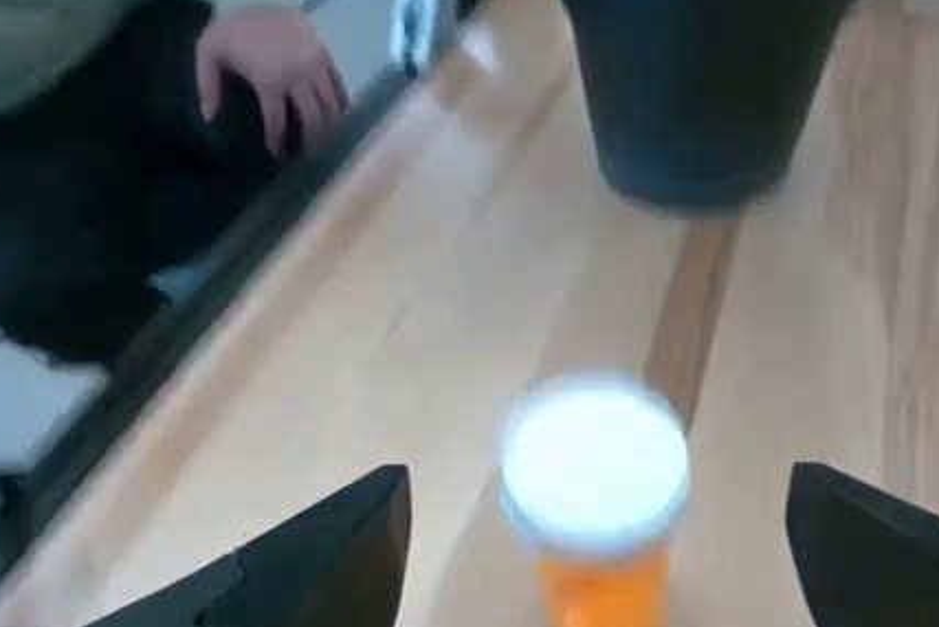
Centering the tool tip on the white cap at (x=592, y=522) calls for a sideways translation of 0.003 meters to the left.
